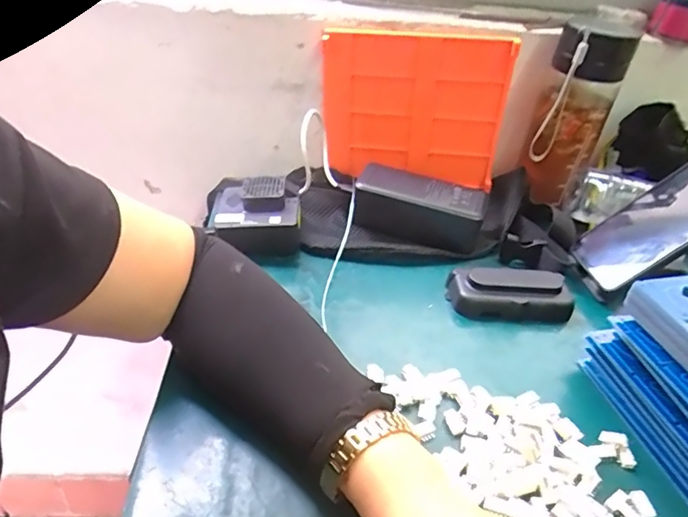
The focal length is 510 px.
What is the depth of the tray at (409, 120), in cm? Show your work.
Opposite edges: (322, 105), (505, 105)
Physical size ≈ 19.4 cm
Apparent size = 505 − 322 = 183 px
Distance from the camera = focal length × physical size / apparent size = 510 × 19.4 / 183 = 54.1 cm
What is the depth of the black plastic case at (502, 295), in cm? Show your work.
Opposite edges: (446, 290), (573, 298)
Physical size ≈ 11.2 cm
Apparent size = √((573 − 446)² + (298 − 290)²) = 127 px
Distance from the camera = focal length × physical size / apparent size = 510 × 11.2 / 127 = 45.0 cm
